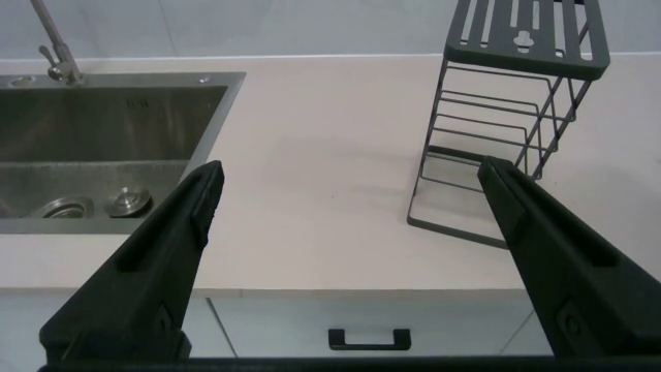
Measured from the camera, the point at 183,86 is 63.2 centimetres away.
The range from the camera to the point at 578,312 is 8.1 centimetres.
From the lens, the point at 377,304 is about 37.0 centimetres away.
